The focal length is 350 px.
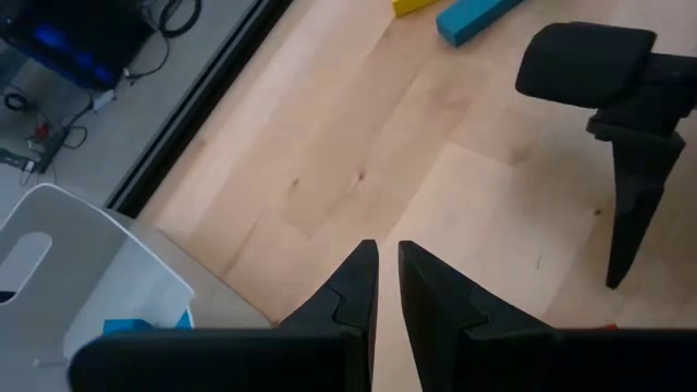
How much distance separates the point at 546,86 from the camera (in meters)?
0.14

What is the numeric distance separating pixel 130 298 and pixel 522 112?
321mm

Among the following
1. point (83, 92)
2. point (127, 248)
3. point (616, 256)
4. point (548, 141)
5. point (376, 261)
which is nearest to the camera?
point (376, 261)

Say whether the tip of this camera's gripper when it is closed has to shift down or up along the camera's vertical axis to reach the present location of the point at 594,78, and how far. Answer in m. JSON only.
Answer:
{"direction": "up", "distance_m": 0.064}

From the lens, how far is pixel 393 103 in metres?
0.26

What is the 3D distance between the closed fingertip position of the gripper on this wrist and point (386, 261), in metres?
0.11

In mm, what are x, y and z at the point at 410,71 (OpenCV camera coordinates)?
(44, -95, 261)

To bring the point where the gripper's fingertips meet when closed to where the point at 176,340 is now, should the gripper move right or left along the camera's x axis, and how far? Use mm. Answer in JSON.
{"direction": "left", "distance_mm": 28}

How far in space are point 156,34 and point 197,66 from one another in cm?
50.7

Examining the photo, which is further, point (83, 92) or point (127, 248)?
point (83, 92)

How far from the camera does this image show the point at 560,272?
18.4 cm

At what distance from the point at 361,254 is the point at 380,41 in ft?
0.77

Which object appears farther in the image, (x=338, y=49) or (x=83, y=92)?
(x=83, y=92)

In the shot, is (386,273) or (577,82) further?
(386,273)

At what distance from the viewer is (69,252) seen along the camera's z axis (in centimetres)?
27.0

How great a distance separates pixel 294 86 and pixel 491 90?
157 mm

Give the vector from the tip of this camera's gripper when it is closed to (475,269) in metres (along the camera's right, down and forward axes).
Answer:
(0.060, 0.021, 0.090)

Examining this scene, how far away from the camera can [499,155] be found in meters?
0.22

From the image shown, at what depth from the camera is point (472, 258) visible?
202mm

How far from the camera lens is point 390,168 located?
0.788 ft

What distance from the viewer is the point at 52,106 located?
2.14 metres

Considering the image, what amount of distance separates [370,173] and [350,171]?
1.6 centimetres

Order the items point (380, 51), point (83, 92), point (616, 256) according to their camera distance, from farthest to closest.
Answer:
point (83, 92) → point (380, 51) → point (616, 256)

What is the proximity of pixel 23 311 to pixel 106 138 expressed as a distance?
1.94 meters

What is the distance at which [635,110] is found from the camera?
130 mm

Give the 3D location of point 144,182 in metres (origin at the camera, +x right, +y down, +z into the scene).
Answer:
(-0.182, -0.015, 0.308)

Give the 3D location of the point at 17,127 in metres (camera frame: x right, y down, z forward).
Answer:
(-2.097, -0.451, 2.198)
